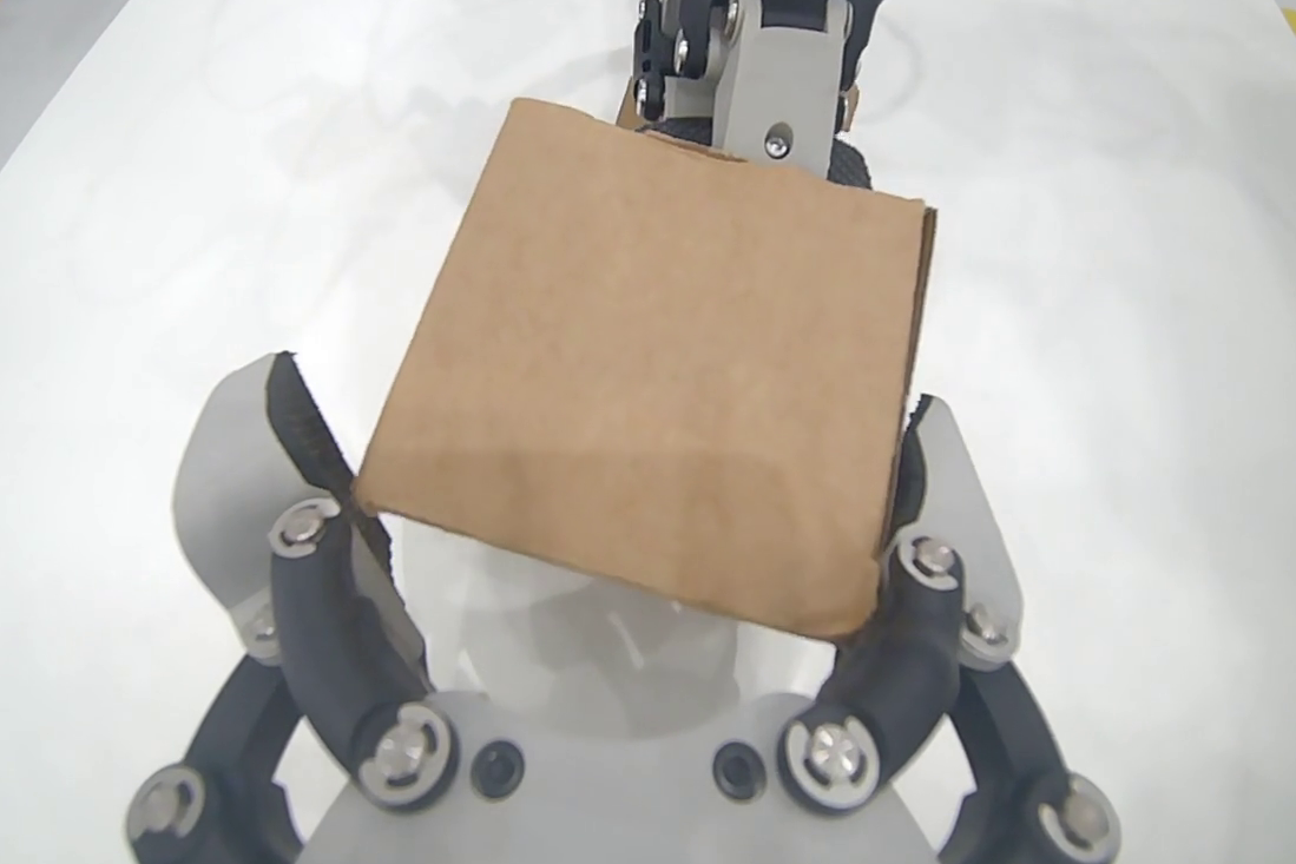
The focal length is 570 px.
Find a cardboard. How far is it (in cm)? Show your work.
Location: (657, 369)
Edge pixels: (427, 304), (899, 429)
Apparent size = sqrt((899 - 427)^2 + (429 - 304)^2) = 488 px
Physical size: about 8.3 cm
Distance = focal length * physical size / apparent size = 570 * 8.3 / 488 = 9.7 cm
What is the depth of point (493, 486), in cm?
8.4
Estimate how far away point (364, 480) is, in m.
0.086
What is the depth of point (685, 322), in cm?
9.6
